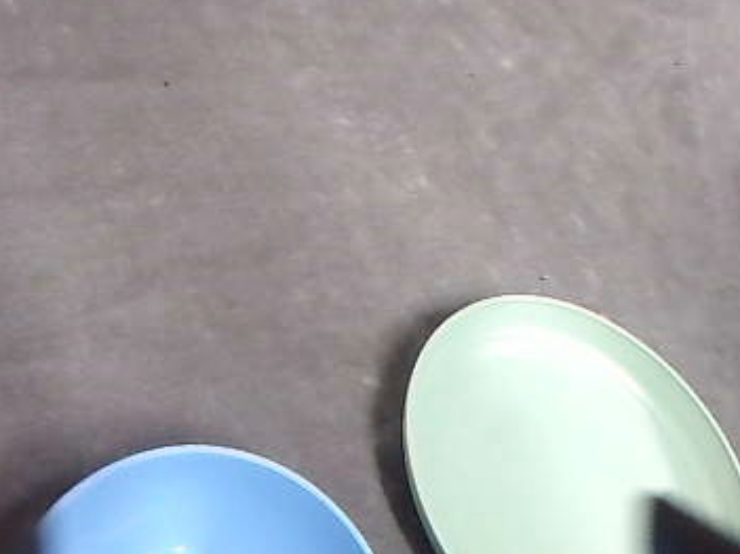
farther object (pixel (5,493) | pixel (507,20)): pixel (507,20)
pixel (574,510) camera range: 468 mm
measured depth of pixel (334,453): 431 mm
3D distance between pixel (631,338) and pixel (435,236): 121 mm
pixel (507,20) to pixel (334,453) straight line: 402 mm
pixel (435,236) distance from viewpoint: 544 mm
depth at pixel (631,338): 524 mm
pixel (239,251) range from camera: 474 mm
